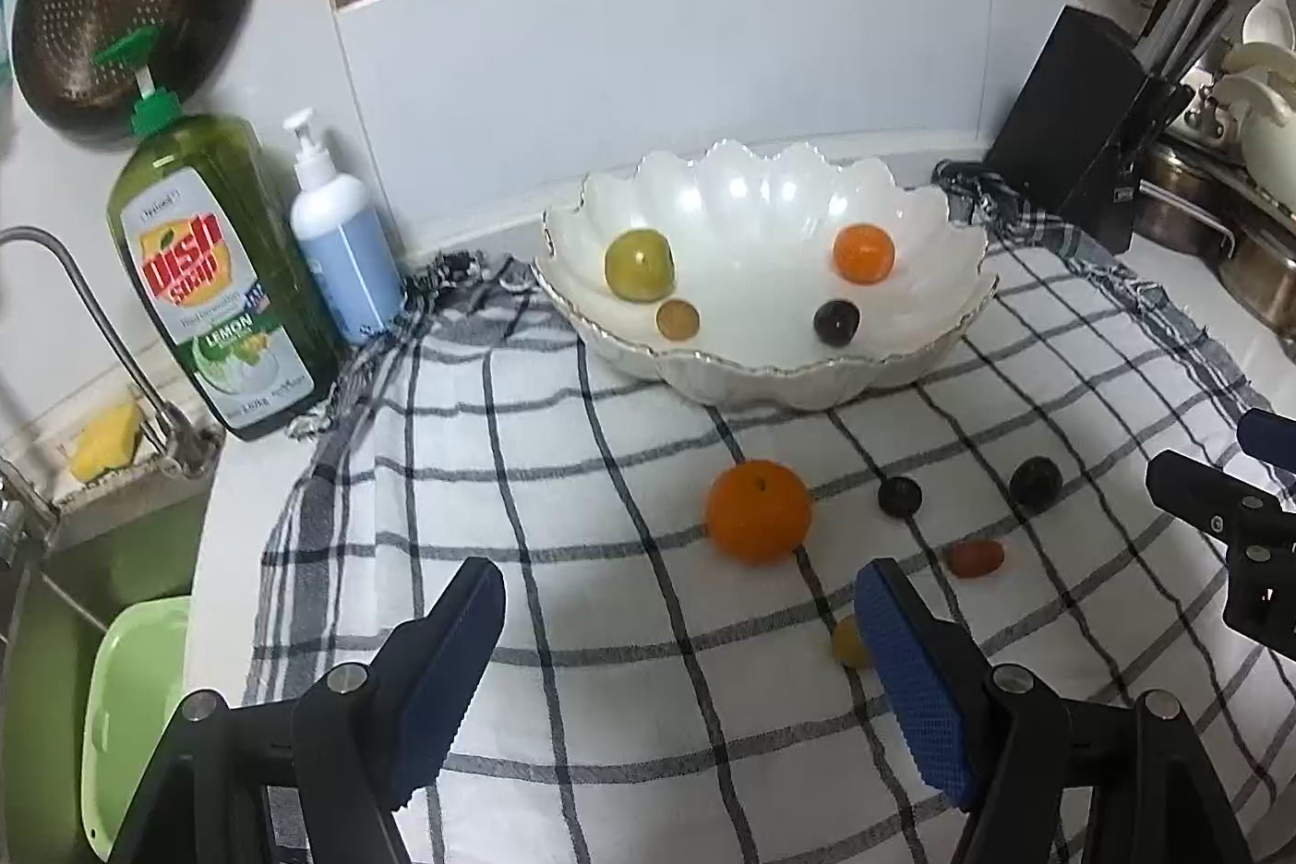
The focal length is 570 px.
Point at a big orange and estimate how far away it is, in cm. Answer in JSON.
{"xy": [758, 510], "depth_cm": 23.3}
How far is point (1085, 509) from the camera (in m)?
0.248
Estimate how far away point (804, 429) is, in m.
0.304
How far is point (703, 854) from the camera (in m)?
0.163
